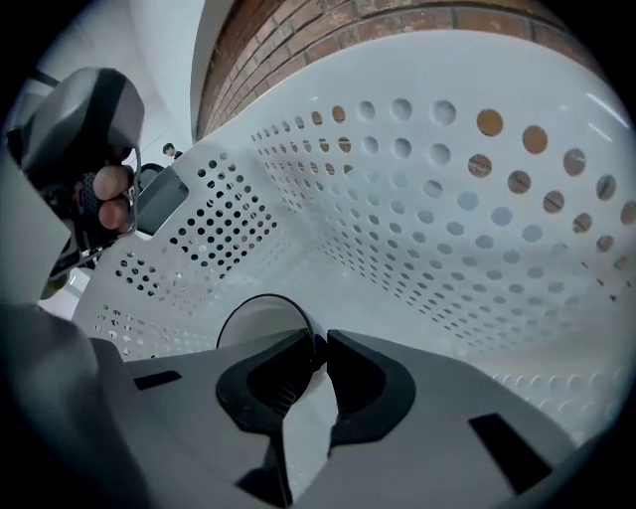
Camera-to-basket at column 417, row 248 range in millimeters? Roughly is fine. Answer in JSON. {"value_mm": 86}
Checking: how far is point column 307, row 251 from the basket at column 417, row 248 in millimeters? Roughly is fine. Answer in JSON. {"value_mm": 181}
Looking at this photo, would you say point column 181, row 210 is nearer to the camera than point column 307, row 251? Answer in JSON. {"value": true}
Which of the two, point column 308, row 261 or point column 270, row 188, is further from the camera? Answer in JSON. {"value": "point column 308, row 261"}
does point column 197, row 252 sit further than 60 mm away from the lens
Answer in JSON. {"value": true}
Give me the range from the camera to point column 268, row 121. Give it in millimeters. Roughly is fine. Answer in JSON. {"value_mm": 92}
